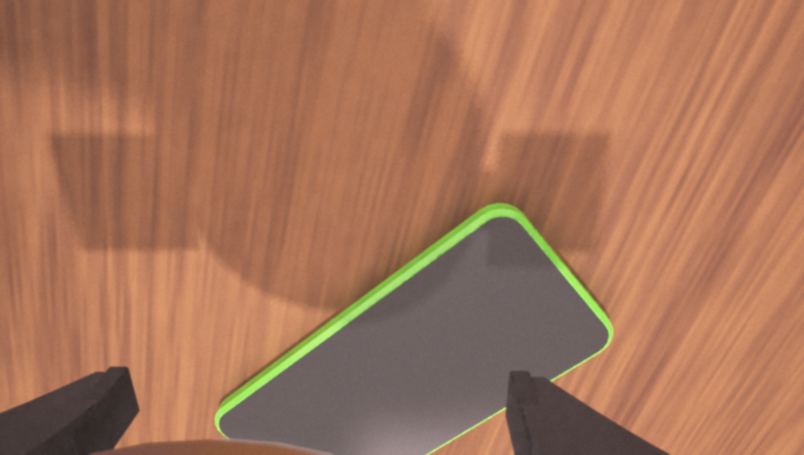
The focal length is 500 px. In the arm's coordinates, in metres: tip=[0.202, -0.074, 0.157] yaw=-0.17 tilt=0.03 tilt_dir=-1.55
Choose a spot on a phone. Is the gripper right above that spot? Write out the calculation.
Phone: at (428, 347)
Going straight down, the gripper lands at: (348, 265)
Error right in the image ≈ 0.029 m
Error up in the image ≈ -0.031 m
Image right, in the arm's axes = (cos(yaw), sin(yaw)) = (cos(-0.17), sin(-0.17)) = (0.986, -0.169)
Image up, in the arm's axes = (-sin(yaw), cos(yaw)) = (0.169, 0.986)
Move = error right × image right + error up × image up = 0.029 × (0.986, -0.169) + (-0.031) × (0.169, 0.986) = (0.023, -0.035) m
New position = tip + move = (0.202, -0.074) + (0.023, -0.035) = (0.225, -0.109) m
Length of the move = √(0.023² + (-0.035)²) = 0.042 m
Lined up (within 0.02 m)? 0.042 ≥ 0.02, so no
